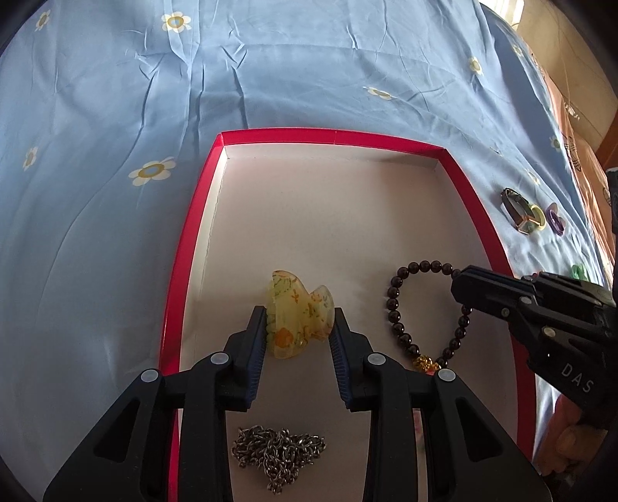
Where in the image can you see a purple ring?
[556, 224]

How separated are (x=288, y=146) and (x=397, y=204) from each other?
10.1 cm

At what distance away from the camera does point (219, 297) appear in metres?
0.130

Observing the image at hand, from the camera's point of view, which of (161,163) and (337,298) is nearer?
(337,298)

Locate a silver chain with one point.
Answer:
(278, 451)

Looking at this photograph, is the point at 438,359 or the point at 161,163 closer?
the point at 438,359

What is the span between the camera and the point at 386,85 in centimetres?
28.6

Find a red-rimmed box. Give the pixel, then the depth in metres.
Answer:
[193,232], 0.129 metres

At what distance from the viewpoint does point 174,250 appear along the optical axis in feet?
0.442

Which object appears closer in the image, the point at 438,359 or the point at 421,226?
the point at 438,359

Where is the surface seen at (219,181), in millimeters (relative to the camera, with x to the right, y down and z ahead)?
(-61, -56, 172)

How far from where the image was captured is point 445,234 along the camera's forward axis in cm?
16.2

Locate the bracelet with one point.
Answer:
(393,305)

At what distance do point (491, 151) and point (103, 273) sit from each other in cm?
44.7

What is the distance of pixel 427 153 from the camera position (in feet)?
0.624

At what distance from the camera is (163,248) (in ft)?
0.439

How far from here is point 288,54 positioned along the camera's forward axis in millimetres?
266

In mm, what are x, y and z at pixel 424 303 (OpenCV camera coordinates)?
(81, 32, 134)

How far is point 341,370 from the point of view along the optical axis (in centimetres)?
8.0

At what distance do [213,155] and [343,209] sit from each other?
104 millimetres

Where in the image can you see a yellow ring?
[538, 214]

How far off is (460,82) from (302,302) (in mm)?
541
